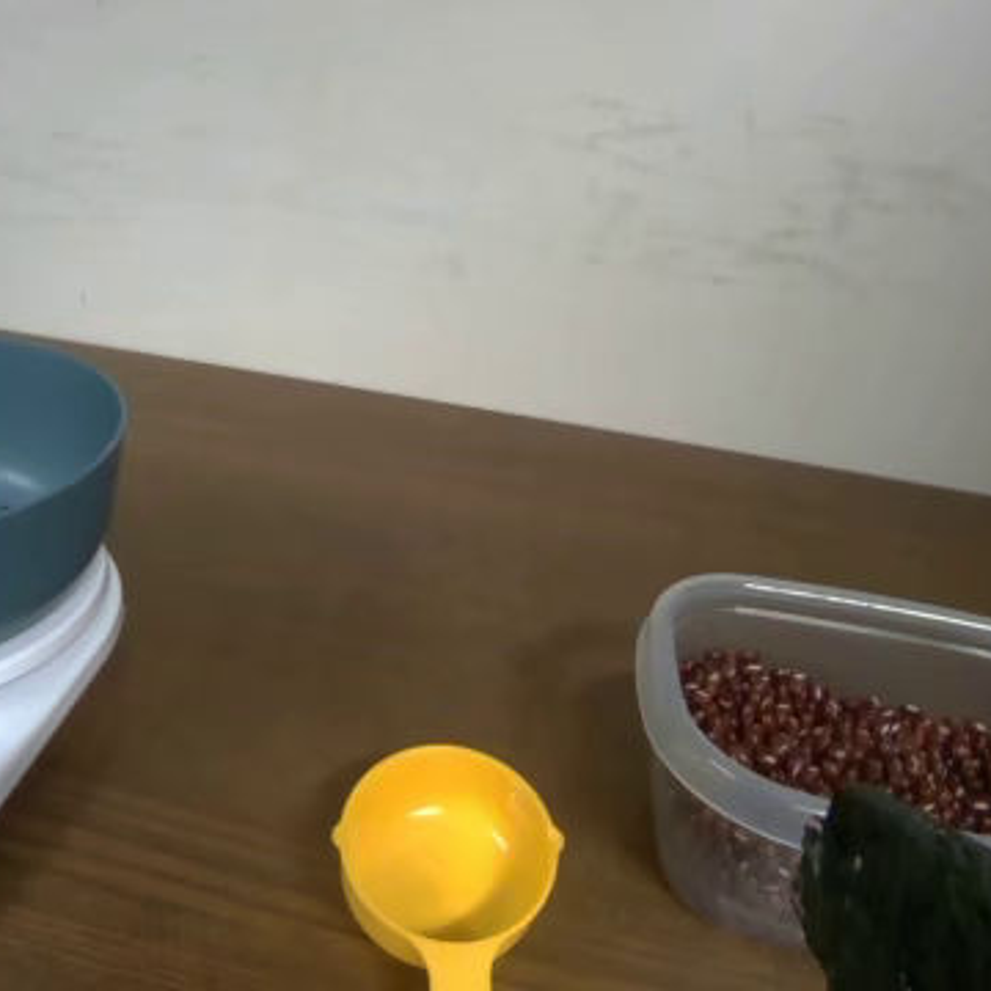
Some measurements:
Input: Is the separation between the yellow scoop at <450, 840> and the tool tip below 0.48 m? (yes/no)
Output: yes
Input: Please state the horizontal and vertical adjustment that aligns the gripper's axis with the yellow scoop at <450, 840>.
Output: 0.017 m to the right, then 0.158 m down
